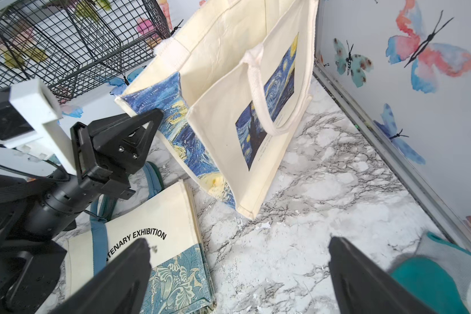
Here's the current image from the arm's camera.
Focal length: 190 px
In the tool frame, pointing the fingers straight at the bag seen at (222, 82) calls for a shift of 1.4 centimeters left and 4.9 centimeters up.
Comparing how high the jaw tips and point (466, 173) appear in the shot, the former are lower.
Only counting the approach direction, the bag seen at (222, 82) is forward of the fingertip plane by 14.7 centimeters.
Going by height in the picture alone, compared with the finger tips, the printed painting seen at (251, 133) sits higher.
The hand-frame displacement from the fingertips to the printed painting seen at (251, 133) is 2.4 centimeters right, 3.9 centimeters down and 21.8 centimeters forward.
